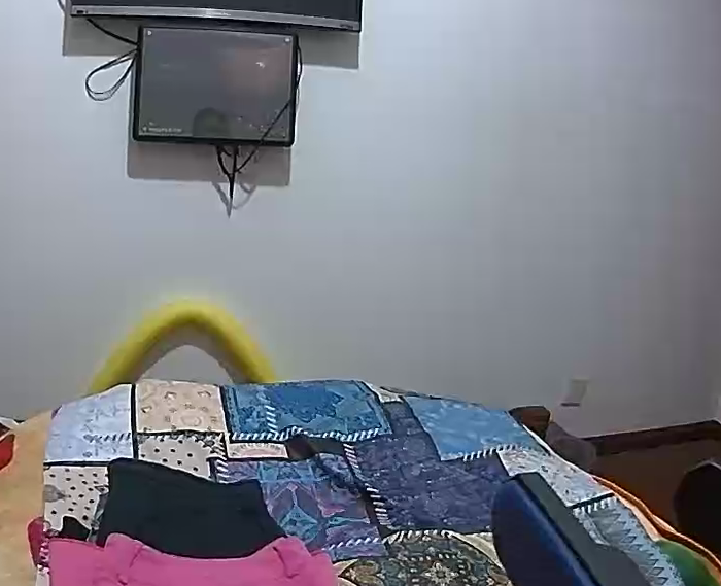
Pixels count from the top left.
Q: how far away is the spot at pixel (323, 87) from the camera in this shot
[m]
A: 1.596 m
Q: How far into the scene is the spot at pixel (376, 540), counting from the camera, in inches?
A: 26.6 in
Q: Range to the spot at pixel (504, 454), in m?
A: 0.877 m
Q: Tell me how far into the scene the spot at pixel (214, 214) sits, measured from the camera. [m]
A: 1.588 m
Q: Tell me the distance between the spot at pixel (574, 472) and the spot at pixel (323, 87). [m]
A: 1.157 m
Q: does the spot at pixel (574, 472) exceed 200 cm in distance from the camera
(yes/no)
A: No
